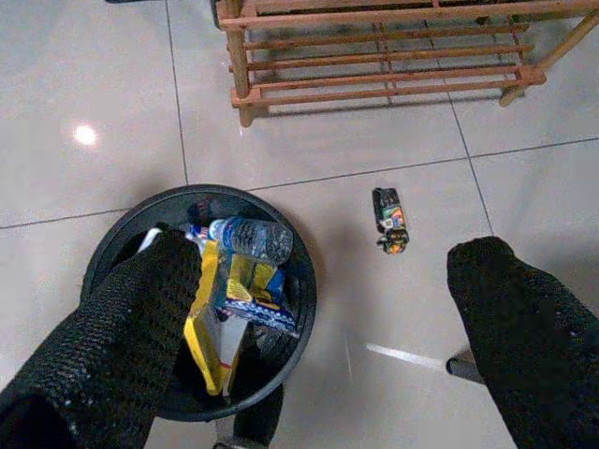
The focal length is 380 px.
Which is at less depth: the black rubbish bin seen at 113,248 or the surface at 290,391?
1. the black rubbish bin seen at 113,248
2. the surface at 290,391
1
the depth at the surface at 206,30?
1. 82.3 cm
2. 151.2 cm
1
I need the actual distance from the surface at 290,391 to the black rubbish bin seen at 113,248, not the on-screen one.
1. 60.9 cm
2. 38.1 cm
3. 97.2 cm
2
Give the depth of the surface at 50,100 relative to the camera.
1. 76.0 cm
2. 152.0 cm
1
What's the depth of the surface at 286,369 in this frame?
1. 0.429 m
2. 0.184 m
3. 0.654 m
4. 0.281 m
1
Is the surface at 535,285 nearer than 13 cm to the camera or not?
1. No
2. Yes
2
